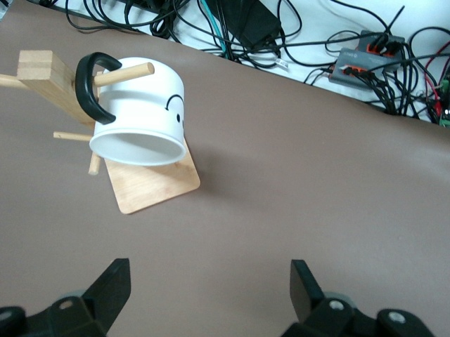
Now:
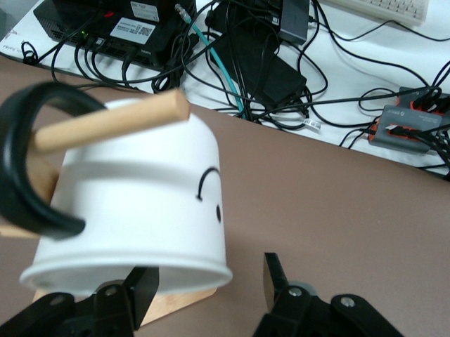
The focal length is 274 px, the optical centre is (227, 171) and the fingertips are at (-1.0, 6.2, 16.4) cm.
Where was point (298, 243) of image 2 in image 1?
[259, 156]
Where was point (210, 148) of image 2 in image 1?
[176, 84]
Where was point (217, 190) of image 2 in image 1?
[179, 107]
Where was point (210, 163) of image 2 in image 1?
[175, 92]
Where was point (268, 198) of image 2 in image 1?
[240, 122]
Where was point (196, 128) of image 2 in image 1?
[166, 74]
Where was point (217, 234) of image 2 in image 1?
[176, 128]
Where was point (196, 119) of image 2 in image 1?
[166, 69]
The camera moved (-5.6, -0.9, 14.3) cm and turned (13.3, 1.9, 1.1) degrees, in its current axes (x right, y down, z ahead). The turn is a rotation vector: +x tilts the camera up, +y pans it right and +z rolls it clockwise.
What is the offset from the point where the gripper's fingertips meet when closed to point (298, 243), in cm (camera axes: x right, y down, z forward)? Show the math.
In image 1: (259, 156)
Lens distortion: small
Corrected for the turn = (259, 156) rotated by (-13.3, -1.9, -1.1) degrees = (250, 220)
Parallax in x = 250 - 298 = -48 px
Pixels from centre = 250 - 227 = 23 px
Depth = (focal length × move right - pixels from centre × move ahead) / parallax = (274 × (-5.6) - 23 × 14.3) / (-48) = (-1534.4 - 328.9) / (-48) = -1863.3 / (-48) = 38.8 cm
Right of the camera ≈ 10.2 cm
Down from the camera ≈ 10.4 cm
Offset = (right, down, depth) - fingertips = (10.2, 10.4, 38.8) - (-1.0, 6.2, 16.4) = (11.2, 4.2, 22.4) cm
Is that point where the fingertips would close? no
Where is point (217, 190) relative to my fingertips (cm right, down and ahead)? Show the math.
In image 1: (179, 107)
Lens distortion: small
Corrected for the turn = (179, 107) rotated by (-13.3, -1.9, -1.1) degrees = (170, 173)
Parallax in x = 170 - 217 = -47 px
Pixels from centre = 170 - 227 = -57 px
Depth = (focal length × move right - pixels from centre × move ahead) / parallax = (274 × (-5.6) - (-57) × 14.3) / (-47) = (-1534.4 - (-815.1)) / (-47) = -719.3 / (-47) = 15.3 cm
Right of the camera = (x - centre x) × depth / focal length = (217 - 227) × 15.3 / 274 = -0.6 cm
Down from the camera = (y - centre y) × depth / focal length = (190 - 171) × 15.3 / 274 = 1.1 cm
Offset = (right, down, depth) - fingertips = (-0.6, 1.1, 15.3) - (-1.0, 6.2, 16.4) = (0.4, -5.1, -1.1) cm
Is that point where the fingertips would close? no
